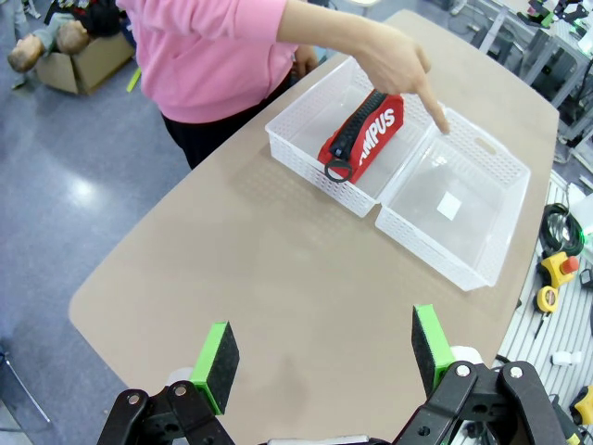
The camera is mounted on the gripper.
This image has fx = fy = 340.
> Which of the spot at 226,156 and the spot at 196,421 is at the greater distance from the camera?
Of the two, the spot at 226,156 and the spot at 196,421, the farther is the spot at 226,156.
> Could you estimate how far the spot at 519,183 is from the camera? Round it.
Measured from the camera, the spot at 519,183 is 22 inches away.
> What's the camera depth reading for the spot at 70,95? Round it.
The distance from the camera to the spot at 70,95 is 71 inches.
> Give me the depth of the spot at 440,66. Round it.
In this image, the depth of the spot at 440,66 is roughly 30 inches.
